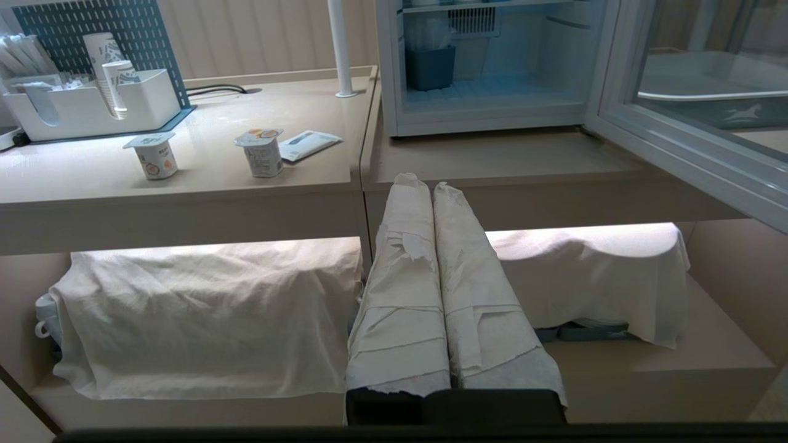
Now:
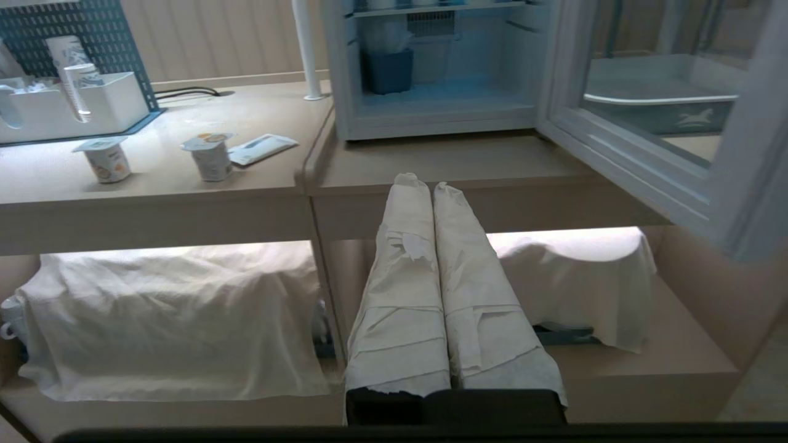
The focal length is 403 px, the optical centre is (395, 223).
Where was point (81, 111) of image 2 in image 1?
[117, 108]
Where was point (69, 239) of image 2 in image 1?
[117, 235]
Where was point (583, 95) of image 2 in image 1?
[638, 91]
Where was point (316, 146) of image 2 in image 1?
[365, 142]
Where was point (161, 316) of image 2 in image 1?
[196, 314]
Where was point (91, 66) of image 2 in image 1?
[128, 63]
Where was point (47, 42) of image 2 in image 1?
[83, 38]
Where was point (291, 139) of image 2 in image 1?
[334, 135]
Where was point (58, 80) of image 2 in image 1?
[93, 77]
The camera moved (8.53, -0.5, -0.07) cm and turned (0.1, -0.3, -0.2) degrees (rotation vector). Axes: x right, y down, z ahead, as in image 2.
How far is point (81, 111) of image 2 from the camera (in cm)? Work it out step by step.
Same point in image 1: (117, 108)
Lens distortion: small
Without the rotation = (117, 108) rotated by (-0.1, 0.3, 0.2) degrees = (121, 108)
Shift in x = 121 - 81 = 40 px
Pixels from centre = 121 - 395 = -274 px
Depth = (focal length * move right - pixels from centre * move ahead) / shift = (403 * 8.53 - (-274) * (-0.07)) / 40 = (3437.59 - 19.18) / 40 = 3418.41 / 40 = 85.5 cm
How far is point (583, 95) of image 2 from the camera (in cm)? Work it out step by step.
Same point in image 1: (638, 91)
Lens distortion: small
Without the rotation = (638, 91) rotated by (-0.1, 0.3, 0.2) degrees = (641, 92)
Shift in x = 641 - 583 = 58 px
Pixels from centre = 641 - 395 = 246 px
Depth = (focal length * move right - pixels from centre * move ahead) / shift = (403 * 8.53 - 246 * (-0.07)) / 58 = (3437.59 - (-17.22)) / 58 = 3454.81 / 58 = 59.6 cm
